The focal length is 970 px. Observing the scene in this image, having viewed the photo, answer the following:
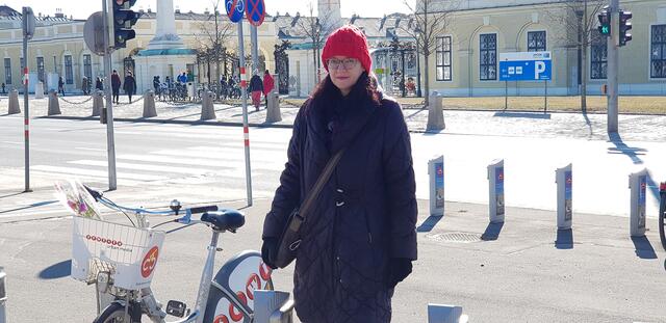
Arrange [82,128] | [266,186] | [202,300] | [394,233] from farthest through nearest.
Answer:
[82,128]
[266,186]
[202,300]
[394,233]

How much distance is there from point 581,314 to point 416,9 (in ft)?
136

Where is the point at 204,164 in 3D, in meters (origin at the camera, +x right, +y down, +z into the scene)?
(-2.60, 0.06, 19.72)

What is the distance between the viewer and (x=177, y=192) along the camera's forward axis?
1540cm

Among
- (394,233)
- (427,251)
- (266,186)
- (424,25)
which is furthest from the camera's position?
(424,25)

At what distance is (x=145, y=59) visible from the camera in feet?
185

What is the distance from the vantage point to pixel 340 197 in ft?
13.5

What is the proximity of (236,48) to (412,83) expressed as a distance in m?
20.5

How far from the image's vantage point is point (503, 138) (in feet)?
83.1

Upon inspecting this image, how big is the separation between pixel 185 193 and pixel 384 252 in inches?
448

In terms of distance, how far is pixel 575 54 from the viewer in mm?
48250

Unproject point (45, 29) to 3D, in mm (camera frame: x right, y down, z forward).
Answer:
(-21336, -9800, 72250)

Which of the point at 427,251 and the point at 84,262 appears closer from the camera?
the point at 84,262

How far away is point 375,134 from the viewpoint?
162 inches

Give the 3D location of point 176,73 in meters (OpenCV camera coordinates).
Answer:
(-8.93, -5.04, 55.56)

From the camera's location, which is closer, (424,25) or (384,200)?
(384,200)

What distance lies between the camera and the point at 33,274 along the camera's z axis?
884cm

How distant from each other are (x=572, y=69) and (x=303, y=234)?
46.3 meters

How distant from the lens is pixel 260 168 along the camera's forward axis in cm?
1869

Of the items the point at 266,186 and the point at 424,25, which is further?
the point at 424,25

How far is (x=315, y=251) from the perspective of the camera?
4148 mm

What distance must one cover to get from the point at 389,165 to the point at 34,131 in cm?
2838

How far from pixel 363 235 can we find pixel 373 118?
1.65ft
